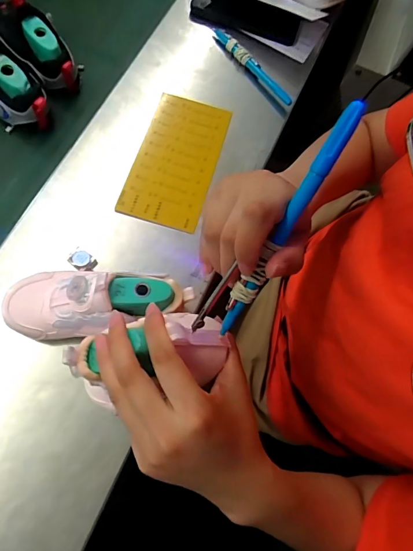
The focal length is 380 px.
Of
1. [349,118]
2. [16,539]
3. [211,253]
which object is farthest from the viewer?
[16,539]

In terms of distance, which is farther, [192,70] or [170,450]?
[192,70]

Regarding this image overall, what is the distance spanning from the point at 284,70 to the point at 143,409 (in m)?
0.541

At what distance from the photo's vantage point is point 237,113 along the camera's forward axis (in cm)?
52.8

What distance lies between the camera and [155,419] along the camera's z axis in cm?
22.6

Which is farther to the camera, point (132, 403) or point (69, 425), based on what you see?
point (69, 425)

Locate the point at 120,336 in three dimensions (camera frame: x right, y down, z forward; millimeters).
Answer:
(-57, 40, 251)

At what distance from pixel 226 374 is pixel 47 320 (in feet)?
0.652

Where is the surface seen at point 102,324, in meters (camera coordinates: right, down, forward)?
(-0.103, 0.048, 0.374)

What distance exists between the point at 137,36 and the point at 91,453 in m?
0.653

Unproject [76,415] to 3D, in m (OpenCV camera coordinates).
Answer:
(-0.134, 0.144, 0.390)

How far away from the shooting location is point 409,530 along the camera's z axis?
0.274 meters

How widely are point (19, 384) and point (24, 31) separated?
1.411 feet

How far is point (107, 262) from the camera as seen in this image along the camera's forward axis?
44.5 centimetres

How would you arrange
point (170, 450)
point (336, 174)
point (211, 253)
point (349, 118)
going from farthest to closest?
point (336, 174) > point (211, 253) > point (170, 450) > point (349, 118)

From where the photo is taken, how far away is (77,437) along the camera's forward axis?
384 millimetres

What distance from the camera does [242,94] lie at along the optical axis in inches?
21.32

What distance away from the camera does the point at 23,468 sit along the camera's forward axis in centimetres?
37.1

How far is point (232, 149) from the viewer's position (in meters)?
0.507

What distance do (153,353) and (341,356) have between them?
20.1 centimetres

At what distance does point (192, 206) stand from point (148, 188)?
0.198 ft

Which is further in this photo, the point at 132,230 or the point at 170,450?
the point at 132,230

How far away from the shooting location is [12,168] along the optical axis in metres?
0.493
